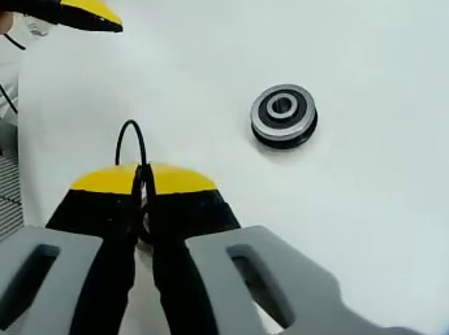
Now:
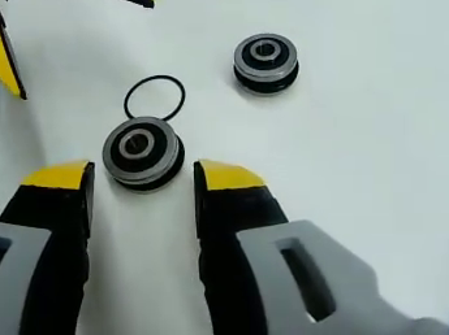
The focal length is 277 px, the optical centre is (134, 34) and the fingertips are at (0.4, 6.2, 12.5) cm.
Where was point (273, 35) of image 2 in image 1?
[288, 86]
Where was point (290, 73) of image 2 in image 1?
[310, 125]
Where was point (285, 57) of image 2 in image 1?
[303, 110]
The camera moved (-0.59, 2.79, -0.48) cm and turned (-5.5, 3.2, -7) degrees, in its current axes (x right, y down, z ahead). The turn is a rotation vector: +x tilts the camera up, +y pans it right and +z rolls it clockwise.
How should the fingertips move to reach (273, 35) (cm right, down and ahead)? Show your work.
Match in image 1: (288, 86)
Lens distortion: too large to triangulate
Depth by eye ≈ 16.7 cm
Right of the camera ≈ 9.2 cm
Down from the camera ≈ 0.0 cm
From the fingertips = (right, down, depth) − fingertips = (9.2, 0.0, 16.7) − (0.4, 6.2, 12.5) = (8.8, -6.2, 4.2) cm
If I closed now, would that point be between the fingertips? no
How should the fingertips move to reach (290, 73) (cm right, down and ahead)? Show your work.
Match in image 1: (310, 125)
Lens distortion: too large to triangulate
Depth by eye ≈ 14.5 cm
Right of the camera ≈ 9.3 cm
Down from the camera ≈ 2.3 cm
From the fingertips = (right, down, depth) − fingertips = (9.3, 2.3, 14.5) − (0.4, 6.2, 12.5) = (8.9, -3.9, 2.0) cm
If I closed now, would that point be between the fingertips? no
